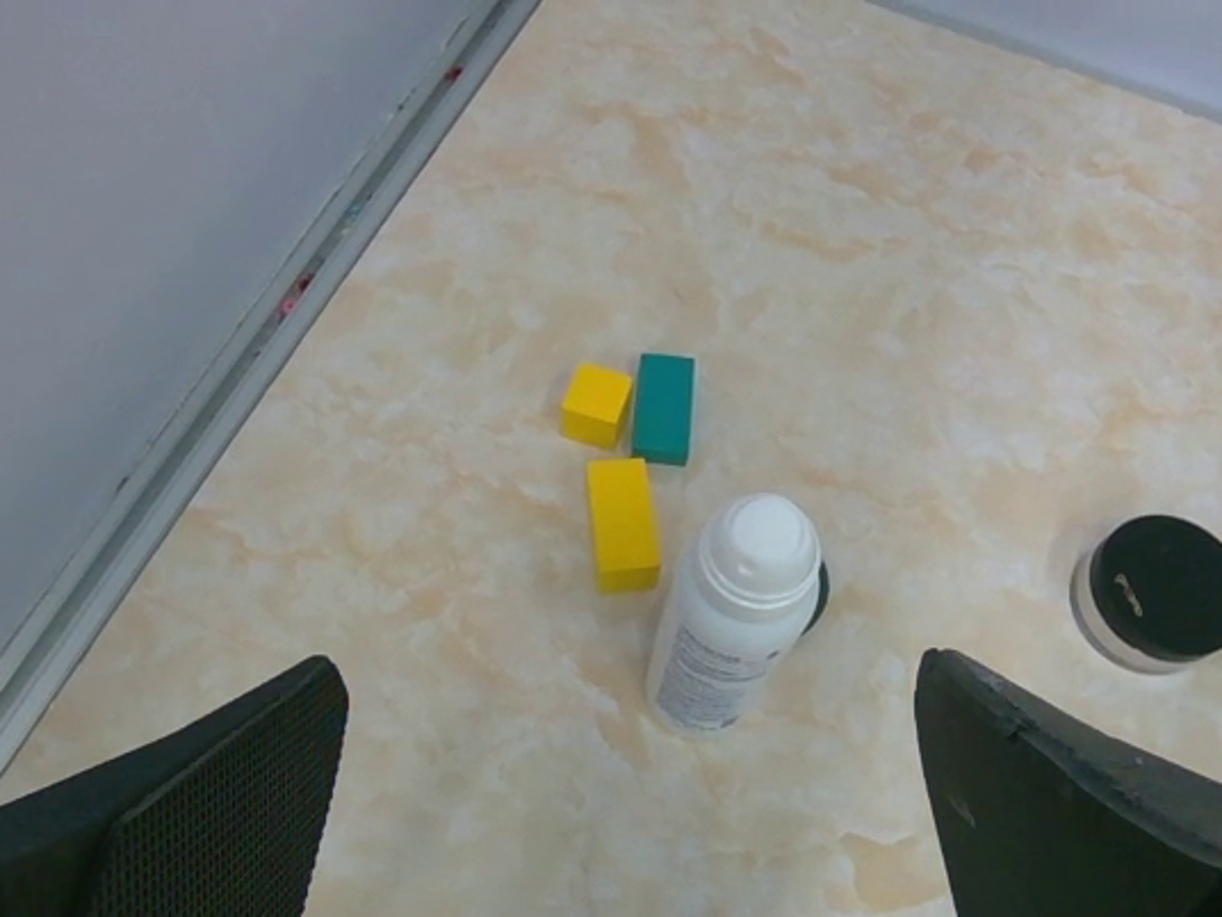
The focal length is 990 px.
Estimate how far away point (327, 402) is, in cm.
44.5
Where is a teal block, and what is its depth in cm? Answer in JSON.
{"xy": [664, 407], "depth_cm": 43.7}
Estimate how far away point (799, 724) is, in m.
0.40
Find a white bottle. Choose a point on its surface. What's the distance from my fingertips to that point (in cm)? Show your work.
Where the fingertips would meet: at (629, 676), depth ≈ 14.9 cm
White bottle: at (737, 612), depth ≈ 27.2 cm
Ahead = object depth − fingertip depth = 27.2 − 14.9 = 12.3 cm
Right of the fingertips ≈ 3.0 cm
Down from the fingertips ≈ -0.1 cm
Distance = √(ahead² + right² + down²) = √(12.3² + 3.0² + (-0.1)²) = 12.7 cm
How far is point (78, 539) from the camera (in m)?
0.46
